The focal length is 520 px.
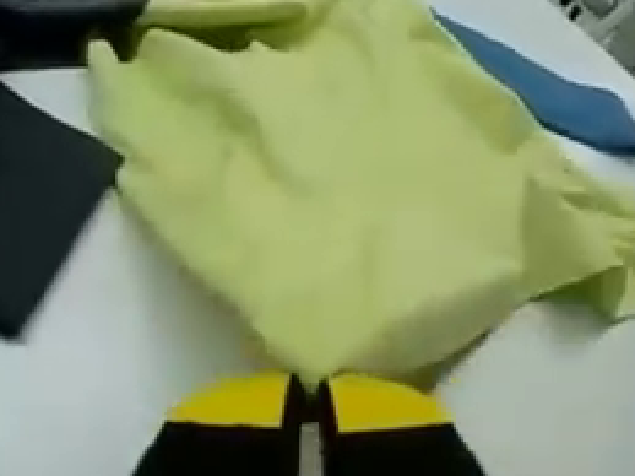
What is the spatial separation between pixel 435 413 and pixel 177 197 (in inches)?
5.28

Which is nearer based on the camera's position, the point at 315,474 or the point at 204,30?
the point at 315,474

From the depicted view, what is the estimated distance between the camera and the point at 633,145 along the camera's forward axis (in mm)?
406

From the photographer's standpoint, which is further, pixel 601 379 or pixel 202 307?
pixel 601 379

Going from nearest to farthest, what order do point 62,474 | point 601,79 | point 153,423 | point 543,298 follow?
1. point 62,474
2. point 153,423
3. point 543,298
4. point 601,79

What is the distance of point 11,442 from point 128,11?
0.224m

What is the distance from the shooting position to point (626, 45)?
196.5 cm

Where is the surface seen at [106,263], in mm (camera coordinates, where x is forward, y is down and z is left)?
(184, 12, 79)

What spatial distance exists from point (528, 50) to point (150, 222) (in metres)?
0.441

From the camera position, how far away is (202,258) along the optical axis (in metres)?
0.184

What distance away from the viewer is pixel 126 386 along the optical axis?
0.160m

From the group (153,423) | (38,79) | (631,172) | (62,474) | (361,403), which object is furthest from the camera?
(631,172)

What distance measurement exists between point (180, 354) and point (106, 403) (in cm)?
3.2

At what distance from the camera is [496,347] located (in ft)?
0.734

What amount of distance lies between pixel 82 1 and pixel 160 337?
0.190 m

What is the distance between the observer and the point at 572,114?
1.351ft

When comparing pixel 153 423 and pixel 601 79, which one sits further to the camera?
pixel 601 79

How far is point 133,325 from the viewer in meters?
0.174

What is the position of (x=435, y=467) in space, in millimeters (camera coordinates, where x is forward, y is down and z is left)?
(81, 40, -20)

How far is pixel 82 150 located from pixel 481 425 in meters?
0.203

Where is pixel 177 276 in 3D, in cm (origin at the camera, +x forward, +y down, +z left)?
(19.0, 1.5, 5.2)

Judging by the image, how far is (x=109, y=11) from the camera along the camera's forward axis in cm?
24.6

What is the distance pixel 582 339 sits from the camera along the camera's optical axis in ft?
0.802
